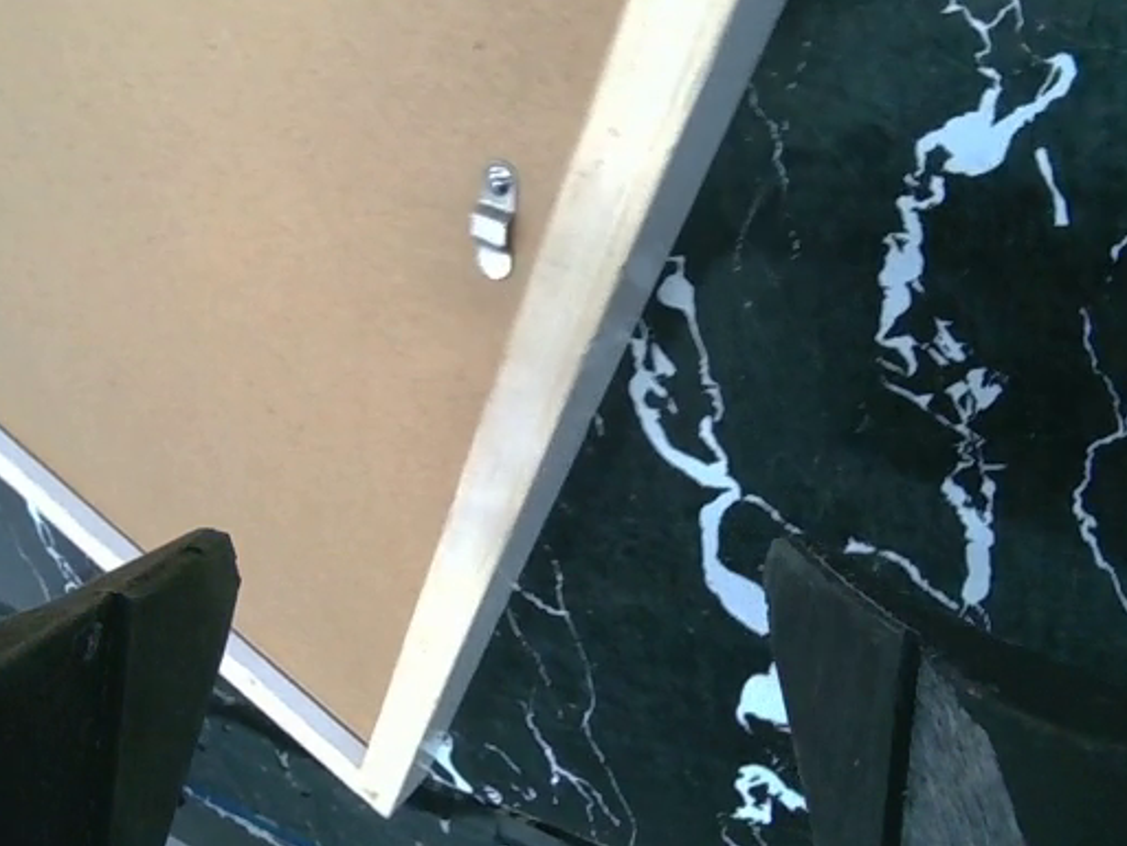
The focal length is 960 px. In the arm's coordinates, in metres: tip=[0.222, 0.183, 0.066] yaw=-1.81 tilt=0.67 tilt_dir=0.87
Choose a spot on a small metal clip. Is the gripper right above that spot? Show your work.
Small metal clip: pixel (493, 212)
Spot straight below the gripper: (666, 401)
Error right in the image: about -0.034 m
Error up in the image: about 0.034 m
Image right, in the arm's axes = (cos(yaw), sin(yaw)) = (cos(-1.81), sin(-1.81)) = (-0.237, -0.972)
Image up, in the arm's axes = (-sin(yaw), cos(yaw)) = (0.972, -0.237)
Move = error right * image right + error up * image up = -0.034 * (-0.237, -0.972) + 0.034 * (0.972, -0.237) = (0.041, 0.025) m
Goal = tip + move = (0.222, 0.183) + (0.041, 0.025) = (0.263, 0.208) m
Distance to move = sqrt(0.041^2 + 0.025^2) = 0.048 m
Lined up (within 0.02 m)? 0.048 >= 0.02, so no
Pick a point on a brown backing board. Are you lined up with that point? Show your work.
Brown backing board: pixel (119, 130)
Spot straight below the gripper: (666, 401)
Error right in the image: about -0.142 m
Error up in the image: about 0.033 m
Image right, in the arm's axes = (cos(yaw), sin(yaw)) = (cos(-1.81), sin(-1.81)) = (-0.237, -0.972)
Image up, in the arm's axes = (-sin(yaw), cos(yaw)) = (0.972, -0.237)
Move = error right * image right + error up * image up = -0.142 * (-0.237, -0.972) + 0.033 * (0.972, -0.237) = (0.066, 0.130) m
Goal = tip + move = (0.222, 0.183) + (0.066, 0.130) = (0.288, 0.313) m
Distance to move = sqrt(0.066^2 + 0.130^2) = 0.146 m
Lined up (within 0.02 m)? 0.146 >= 0.02, so no
